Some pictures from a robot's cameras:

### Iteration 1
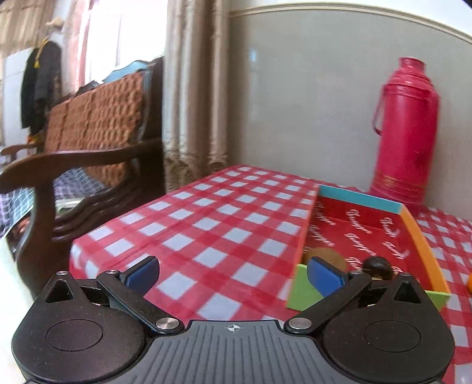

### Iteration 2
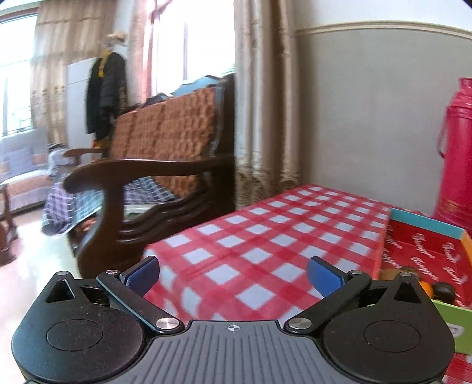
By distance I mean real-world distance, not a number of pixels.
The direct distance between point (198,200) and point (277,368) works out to 77.2 cm.
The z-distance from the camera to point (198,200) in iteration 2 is 79.9 cm.
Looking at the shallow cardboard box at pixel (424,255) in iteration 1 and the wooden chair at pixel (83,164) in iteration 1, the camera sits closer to the shallow cardboard box.
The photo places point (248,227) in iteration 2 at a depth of 39.1 cm.
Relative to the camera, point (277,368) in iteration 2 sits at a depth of 4.1 cm.
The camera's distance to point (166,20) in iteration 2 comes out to 137.1 cm.
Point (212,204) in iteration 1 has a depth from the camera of 41.3 cm.
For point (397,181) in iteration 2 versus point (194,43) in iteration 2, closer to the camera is point (397,181) in iteration 2.
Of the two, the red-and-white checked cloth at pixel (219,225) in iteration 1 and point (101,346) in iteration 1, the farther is the red-and-white checked cloth at pixel (219,225) in iteration 1.
